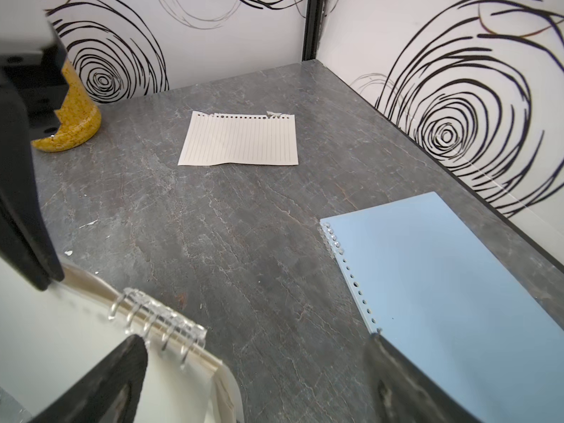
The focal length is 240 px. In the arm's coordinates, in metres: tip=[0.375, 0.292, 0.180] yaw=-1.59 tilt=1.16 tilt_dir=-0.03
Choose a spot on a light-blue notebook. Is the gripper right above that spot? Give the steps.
Light-blue notebook: at (456, 292)
Going straight down, the gripper lands at: (251, 388)
Offset right in the picture ~ 0.227 m
Offset up in the picture ~ 0.082 m
Picture right, in the arm's axes = (cos(yaw), sin(yaw)) = (cos(-1.59), sin(-1.59)) = (-0.019, -1.000)
Picture up, in the arm's axes = (-sin(yaw), cos(yaw)) = (1.000, -0.019)
Move = offset right * picture right + offset up * picture up = 0.227 * (-0.019, -1.000) + 0.082 * (1.000, -0.019) = (0.078, -0.229) m
New position = tip + move = (0.375, 0.292) + (0.078, -0.229) = (0.453, 0.063) m
Distance to move = sqrt(0.078**2 + (-0.229)**2) = 0.242 m
Lined up (within 0.02 m)? 0.242 >= 0.02, so no
